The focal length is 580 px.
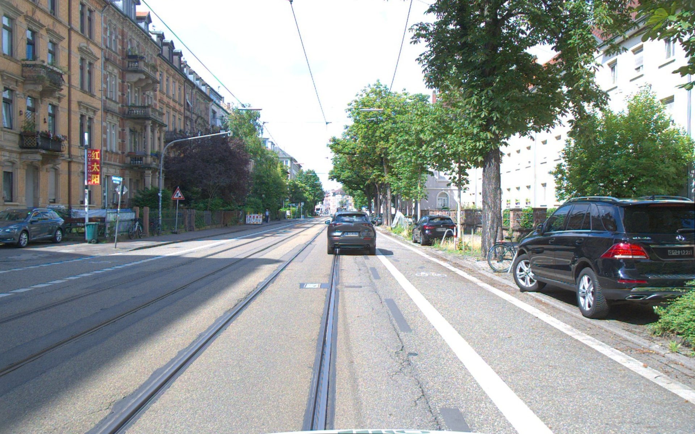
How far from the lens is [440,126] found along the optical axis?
23687 mm

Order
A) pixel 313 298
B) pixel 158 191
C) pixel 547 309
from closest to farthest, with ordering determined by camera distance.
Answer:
pixel 547 309
pixel 313 298
pixel 158 191

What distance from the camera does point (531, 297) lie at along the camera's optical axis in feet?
35.8

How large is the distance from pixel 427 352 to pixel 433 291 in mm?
5008

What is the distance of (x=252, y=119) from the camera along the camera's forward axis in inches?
2874

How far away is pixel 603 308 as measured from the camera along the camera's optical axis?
8613 mm

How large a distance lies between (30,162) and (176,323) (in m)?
28.4

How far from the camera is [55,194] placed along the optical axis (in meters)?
35.7

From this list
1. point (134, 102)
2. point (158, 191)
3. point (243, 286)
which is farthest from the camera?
point (134, 102)

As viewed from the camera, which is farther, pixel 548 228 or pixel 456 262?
pixel 456 262

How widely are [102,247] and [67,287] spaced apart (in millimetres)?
13722

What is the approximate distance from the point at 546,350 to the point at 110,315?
19.8 ft

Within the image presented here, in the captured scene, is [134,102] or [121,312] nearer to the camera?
[121,312]

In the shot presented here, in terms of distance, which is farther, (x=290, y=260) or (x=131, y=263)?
(x=290, y=260)

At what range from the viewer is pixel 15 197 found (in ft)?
102

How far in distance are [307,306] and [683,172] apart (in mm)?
21291

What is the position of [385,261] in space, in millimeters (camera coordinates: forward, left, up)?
(18108, -1000, -1413)

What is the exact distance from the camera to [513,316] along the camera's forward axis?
8.73m

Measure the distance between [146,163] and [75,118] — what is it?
29.8 feet

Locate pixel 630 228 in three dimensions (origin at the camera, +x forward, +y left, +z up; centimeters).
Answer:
(825, -390, -20)

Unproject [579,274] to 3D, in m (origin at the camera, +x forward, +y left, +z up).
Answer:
(9.32, -3.61, -0.92)

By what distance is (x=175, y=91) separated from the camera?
6075cm

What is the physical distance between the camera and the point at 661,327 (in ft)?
24.7
